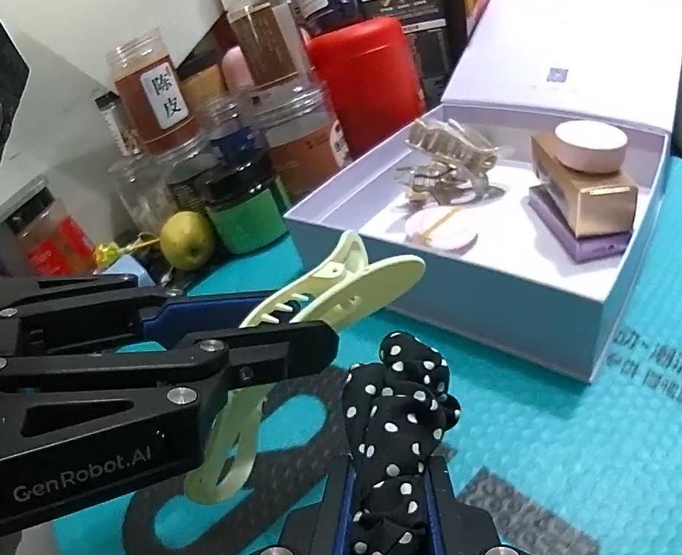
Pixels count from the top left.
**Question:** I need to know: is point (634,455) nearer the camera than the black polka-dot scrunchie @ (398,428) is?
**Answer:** No

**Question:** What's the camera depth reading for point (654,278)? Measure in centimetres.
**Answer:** 25.0 cm

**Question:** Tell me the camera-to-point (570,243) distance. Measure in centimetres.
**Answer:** 28.2 cm

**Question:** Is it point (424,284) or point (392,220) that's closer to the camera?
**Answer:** Point (424,284)

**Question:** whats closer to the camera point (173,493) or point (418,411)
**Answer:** Point (418,411)

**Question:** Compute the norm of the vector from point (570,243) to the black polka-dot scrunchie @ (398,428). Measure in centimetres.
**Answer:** 23.4 cm

